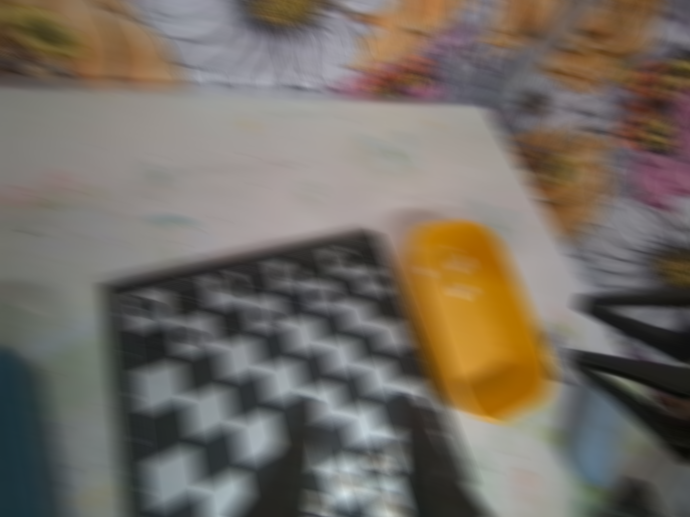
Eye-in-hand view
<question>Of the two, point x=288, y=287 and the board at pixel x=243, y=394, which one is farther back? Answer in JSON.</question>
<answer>{"estimate": "point x=288, y=287"}</answer>
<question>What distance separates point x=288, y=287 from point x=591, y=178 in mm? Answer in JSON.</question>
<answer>{"estimate_mm": 670}</answer>
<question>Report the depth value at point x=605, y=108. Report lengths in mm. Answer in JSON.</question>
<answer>{"estimate_mm": 546}</answer>
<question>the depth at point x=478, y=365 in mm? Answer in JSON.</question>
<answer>{"estimate_mm": 424}</answer>
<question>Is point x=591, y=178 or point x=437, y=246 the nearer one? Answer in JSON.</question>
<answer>{"estimate": "point x=437, y=246"}</answer>
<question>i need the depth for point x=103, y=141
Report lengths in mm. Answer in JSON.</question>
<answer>{"estimate_mm": 378}</answer>
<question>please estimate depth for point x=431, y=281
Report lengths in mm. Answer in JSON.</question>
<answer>{"estimate_mm": 452}</answer>
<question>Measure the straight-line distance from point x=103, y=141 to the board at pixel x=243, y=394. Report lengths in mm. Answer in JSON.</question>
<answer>{"estimate_mm": 340}</answer>
